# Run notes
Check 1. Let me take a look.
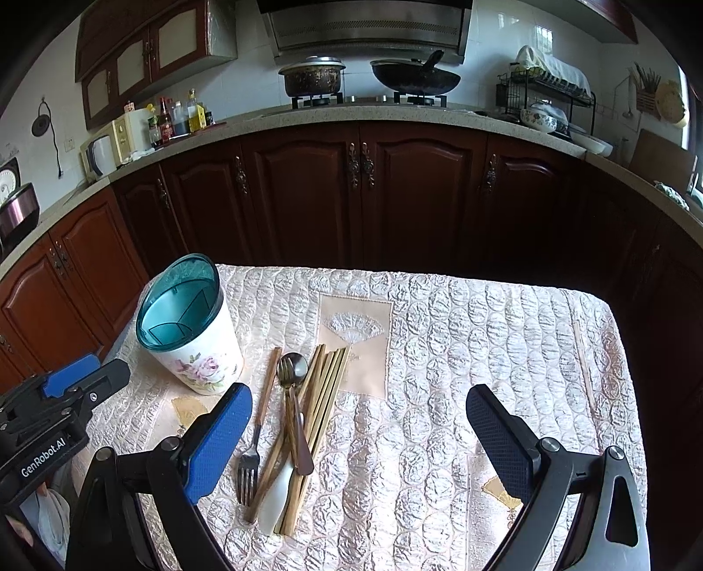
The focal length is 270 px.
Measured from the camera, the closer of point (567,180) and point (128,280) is point (567,180).
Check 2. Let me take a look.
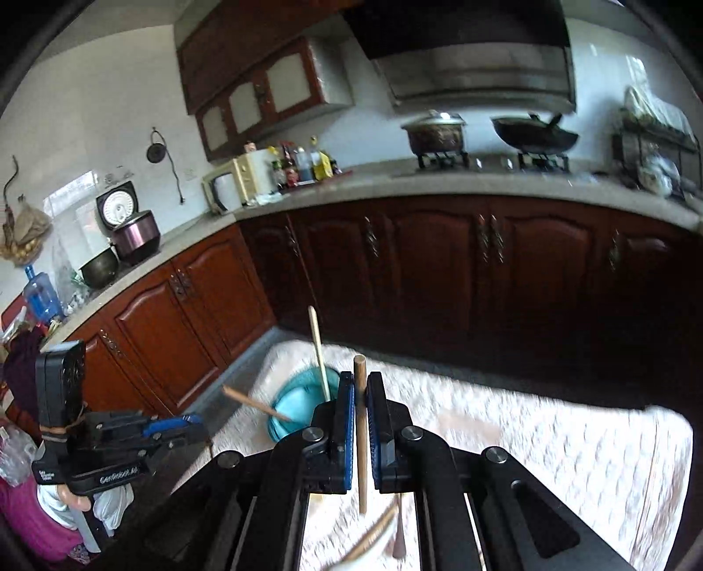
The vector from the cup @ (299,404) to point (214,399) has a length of 47.6 inches.
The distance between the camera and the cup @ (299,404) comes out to 15.0 inches.
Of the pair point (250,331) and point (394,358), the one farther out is point (250,331).
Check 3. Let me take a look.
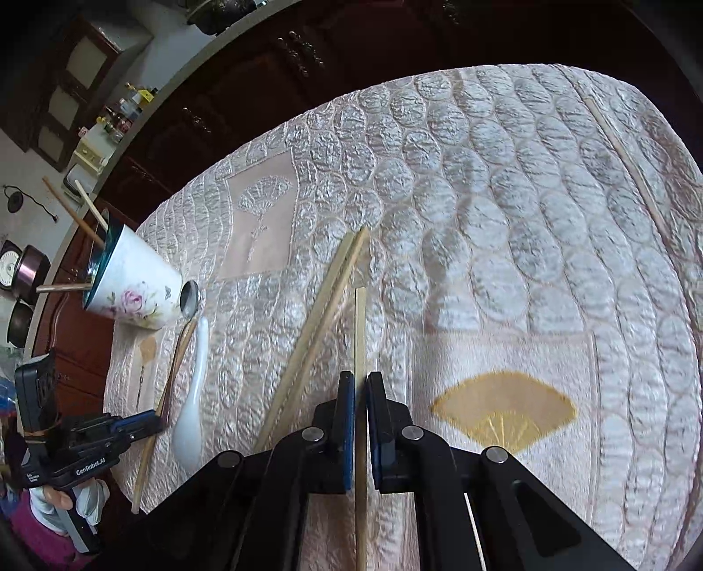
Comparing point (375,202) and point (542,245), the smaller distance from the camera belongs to point (542,245).
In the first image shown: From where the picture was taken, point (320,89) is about 29.2 inches away.
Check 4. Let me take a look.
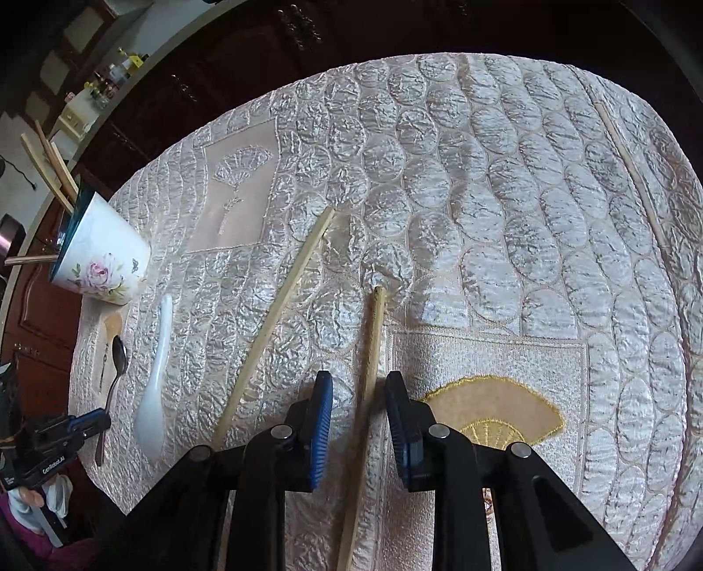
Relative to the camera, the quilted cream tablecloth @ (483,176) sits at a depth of 5.7 inches.
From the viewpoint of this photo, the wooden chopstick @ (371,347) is 5.3 inches away.
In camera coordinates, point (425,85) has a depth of 6.0 inches.
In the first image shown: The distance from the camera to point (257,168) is 31.4 inches.
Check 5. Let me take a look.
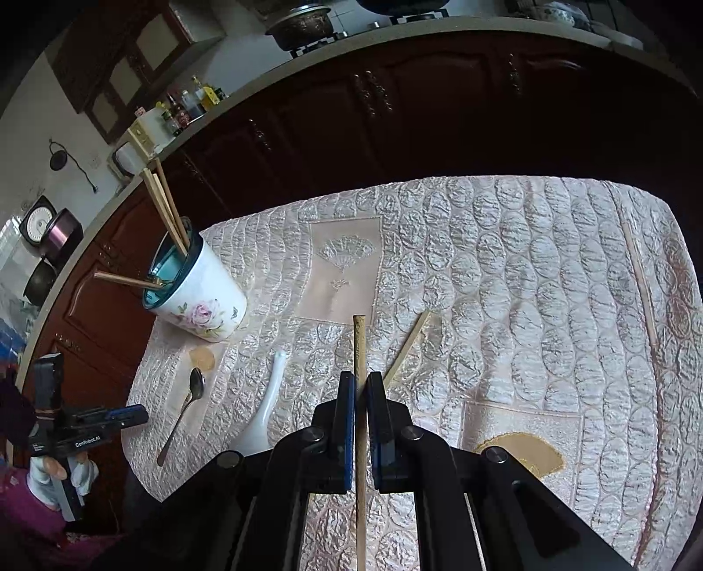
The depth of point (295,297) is 13.1 inches.
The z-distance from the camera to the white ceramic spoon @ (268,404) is 10.2 inches.
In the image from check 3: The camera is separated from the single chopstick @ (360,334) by 5.9 inches.
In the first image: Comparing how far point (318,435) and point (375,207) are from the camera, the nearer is point (318,435).
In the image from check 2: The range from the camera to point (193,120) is 51.6 inches.
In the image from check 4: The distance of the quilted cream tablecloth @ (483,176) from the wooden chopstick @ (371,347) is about 5.1 inches.
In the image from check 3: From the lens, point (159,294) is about 10.7 inches away.
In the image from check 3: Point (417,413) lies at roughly 5.1 inches from the camera.
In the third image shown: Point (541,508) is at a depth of 1.7 inches.
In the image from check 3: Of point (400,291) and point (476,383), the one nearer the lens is point (476,383).
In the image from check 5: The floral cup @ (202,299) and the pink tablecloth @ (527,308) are 13.8 inches apart.
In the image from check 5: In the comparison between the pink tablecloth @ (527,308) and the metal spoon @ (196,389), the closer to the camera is the pink tablecloth.
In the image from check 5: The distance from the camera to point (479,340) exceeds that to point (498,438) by 2.0 inches.
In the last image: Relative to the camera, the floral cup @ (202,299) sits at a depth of 11.5 inches.
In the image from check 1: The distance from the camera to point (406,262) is 39.5 inches.
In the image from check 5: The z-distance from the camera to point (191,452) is 10.1 inches.
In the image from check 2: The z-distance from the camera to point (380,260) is 39.7 inches.
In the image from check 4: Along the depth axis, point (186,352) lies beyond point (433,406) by 2.5 inches.
